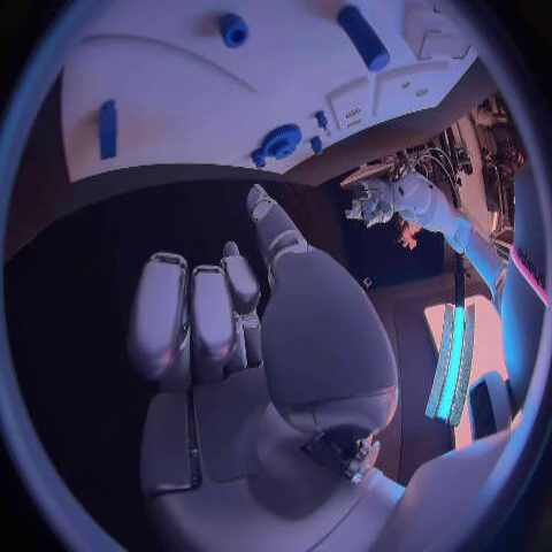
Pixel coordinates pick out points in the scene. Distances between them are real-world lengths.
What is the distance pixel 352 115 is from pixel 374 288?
9.227 ft

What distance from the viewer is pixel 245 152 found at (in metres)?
0.20

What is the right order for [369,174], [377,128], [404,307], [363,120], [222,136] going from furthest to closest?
[404,307] → [369,174] → [377,128] → [363,120] → [222,136]

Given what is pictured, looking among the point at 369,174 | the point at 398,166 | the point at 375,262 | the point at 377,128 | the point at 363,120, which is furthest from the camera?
the point at 375,262

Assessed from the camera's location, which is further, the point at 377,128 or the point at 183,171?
the point at 377,128

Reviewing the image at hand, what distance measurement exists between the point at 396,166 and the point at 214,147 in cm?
168.7

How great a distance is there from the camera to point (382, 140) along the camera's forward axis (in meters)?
0.30

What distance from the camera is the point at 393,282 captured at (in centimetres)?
214.7

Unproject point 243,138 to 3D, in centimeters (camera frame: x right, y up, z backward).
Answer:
(-3.5, 13.7, -16.3)

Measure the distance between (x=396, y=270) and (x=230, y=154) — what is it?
2.87 m

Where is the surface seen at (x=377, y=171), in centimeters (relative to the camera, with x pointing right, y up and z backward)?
(107.0, 83.5, -121.5)

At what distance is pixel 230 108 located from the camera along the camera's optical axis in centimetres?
10.8

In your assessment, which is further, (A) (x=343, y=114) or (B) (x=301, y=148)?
(B) (x=301, y=148)

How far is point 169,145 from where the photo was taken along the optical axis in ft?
0.36

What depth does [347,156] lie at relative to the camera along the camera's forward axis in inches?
15.40

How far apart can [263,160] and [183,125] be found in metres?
0.14

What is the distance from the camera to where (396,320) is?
1.86 m

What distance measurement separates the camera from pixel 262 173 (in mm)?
302

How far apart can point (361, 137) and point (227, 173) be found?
30.1cm

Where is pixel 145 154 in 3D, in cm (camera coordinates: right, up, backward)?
(-11.8, 9.1, -9.9)

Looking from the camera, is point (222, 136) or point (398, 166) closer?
point (222, 136)

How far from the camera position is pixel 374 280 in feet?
7.72
